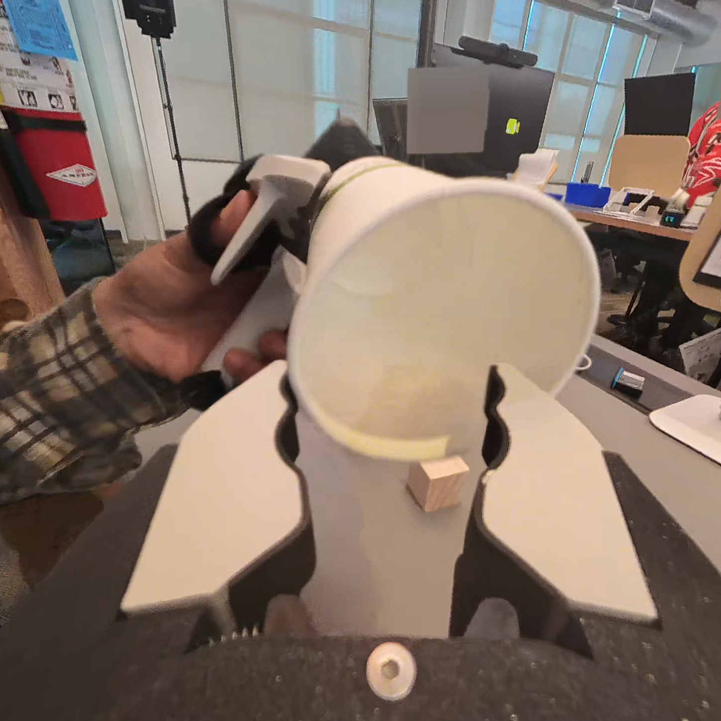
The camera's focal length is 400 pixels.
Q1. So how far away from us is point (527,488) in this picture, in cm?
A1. 7.6 cm

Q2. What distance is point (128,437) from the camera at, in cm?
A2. 29.8 cm

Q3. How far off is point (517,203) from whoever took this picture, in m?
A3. 0.096 m

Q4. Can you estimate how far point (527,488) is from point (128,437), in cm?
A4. 29.9 cm

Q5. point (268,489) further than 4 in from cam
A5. no

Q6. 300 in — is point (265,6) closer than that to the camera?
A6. yes

